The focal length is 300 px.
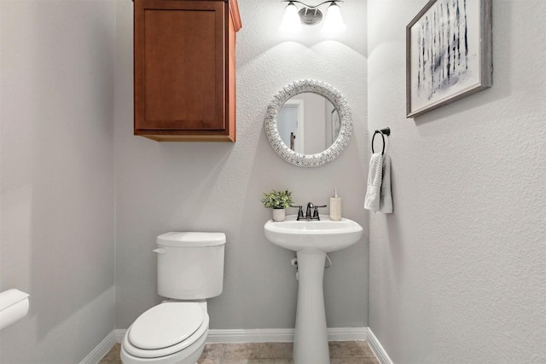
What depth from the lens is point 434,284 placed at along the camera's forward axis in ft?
4.01

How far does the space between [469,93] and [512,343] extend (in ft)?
2.50

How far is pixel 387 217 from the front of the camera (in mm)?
1697

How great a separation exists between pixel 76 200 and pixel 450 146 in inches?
70.8

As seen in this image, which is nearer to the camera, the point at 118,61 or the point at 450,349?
the point at 450,349

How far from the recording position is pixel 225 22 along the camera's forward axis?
5.26 ft

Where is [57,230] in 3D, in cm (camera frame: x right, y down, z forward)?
(-105, 24, 146)

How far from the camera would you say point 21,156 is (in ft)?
4.09

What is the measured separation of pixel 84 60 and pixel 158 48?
0.45 meters

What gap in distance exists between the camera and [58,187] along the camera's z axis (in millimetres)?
1466

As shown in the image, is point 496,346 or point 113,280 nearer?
point 496,346

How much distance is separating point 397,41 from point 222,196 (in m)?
1.37

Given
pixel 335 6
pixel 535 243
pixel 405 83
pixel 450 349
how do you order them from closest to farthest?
pixel 535 243 → pixel 450 349 → pixel 405 83 → pixel 335 6

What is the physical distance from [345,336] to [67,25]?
246 centimetres

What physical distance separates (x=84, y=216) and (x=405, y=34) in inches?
76.9

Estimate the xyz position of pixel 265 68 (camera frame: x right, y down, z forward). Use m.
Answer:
(-0.05, -0.76, 1.99)

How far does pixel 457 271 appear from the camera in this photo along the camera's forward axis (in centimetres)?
107

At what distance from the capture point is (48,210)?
1400 millimetres

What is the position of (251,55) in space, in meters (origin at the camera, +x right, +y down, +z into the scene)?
(-0.14, -0.84, 1.99)

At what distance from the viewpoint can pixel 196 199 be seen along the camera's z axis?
1.99m

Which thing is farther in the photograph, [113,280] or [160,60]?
[113,280]

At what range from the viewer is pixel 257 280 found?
2020 millimetres

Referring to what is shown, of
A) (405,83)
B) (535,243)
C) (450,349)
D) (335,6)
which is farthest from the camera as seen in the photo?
(335,6)
